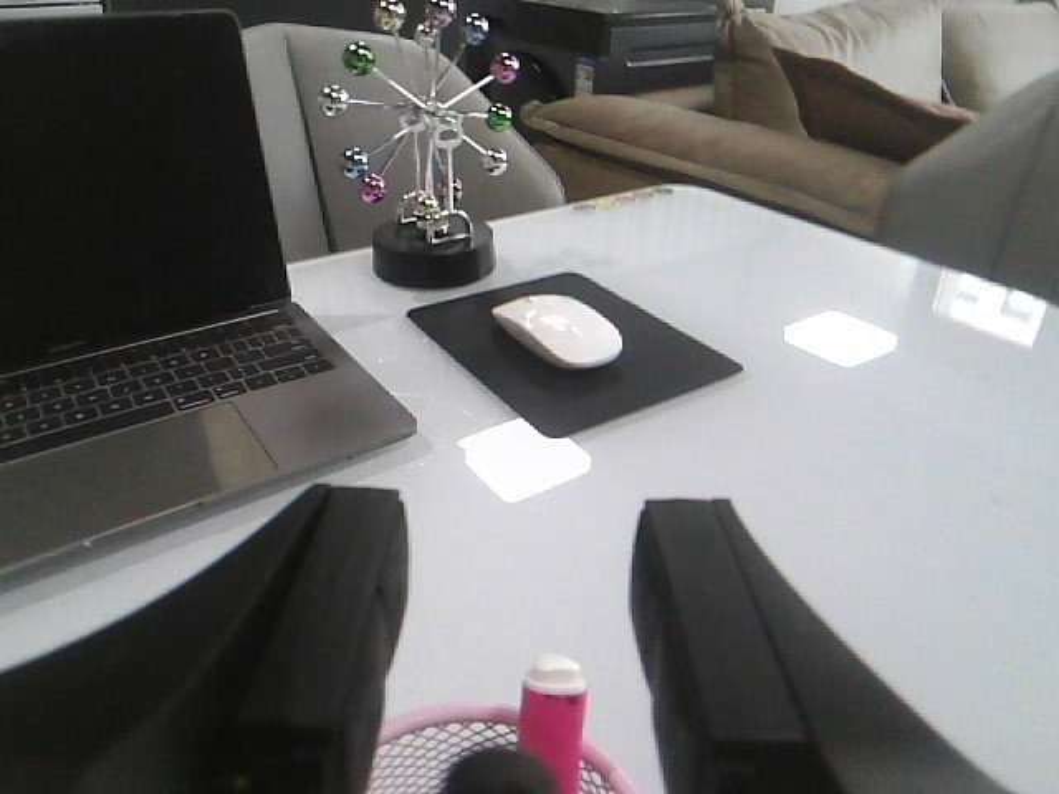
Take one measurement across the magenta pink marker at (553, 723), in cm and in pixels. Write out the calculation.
Real size ≈ 1.5 cm
Edges: (520, 720), (583, 726)
Apparent size = √((583 − 520)² + (726 − 720)²) = 63 px
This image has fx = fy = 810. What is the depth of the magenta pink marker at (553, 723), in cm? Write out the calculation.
Depth = focal length × real size ÷ apparent size = 810 × 1.5 ÷ 63 = 19.3 cm
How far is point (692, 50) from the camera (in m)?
1.869
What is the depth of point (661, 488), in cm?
44.2
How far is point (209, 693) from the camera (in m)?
0.072
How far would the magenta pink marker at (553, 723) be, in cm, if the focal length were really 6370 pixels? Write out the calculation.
Depth = focal length × real size ÷ apparent size = 6370 × 1.5 ÷ 63 = 151.7 cm
